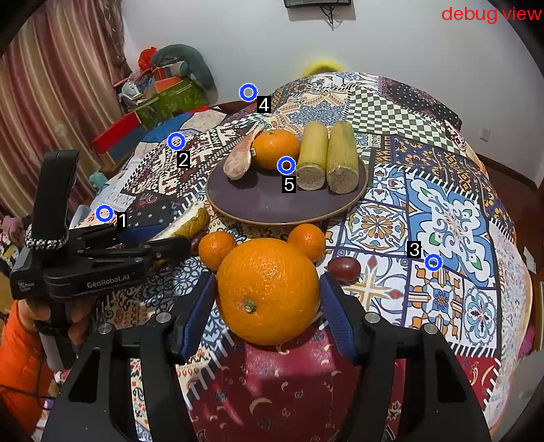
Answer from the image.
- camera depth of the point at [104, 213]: 12.9in.
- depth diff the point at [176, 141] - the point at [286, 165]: 5.4in.
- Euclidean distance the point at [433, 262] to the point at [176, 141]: 18.5in.
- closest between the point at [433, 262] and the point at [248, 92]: The point at [433, 262].
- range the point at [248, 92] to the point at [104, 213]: 57.2in.
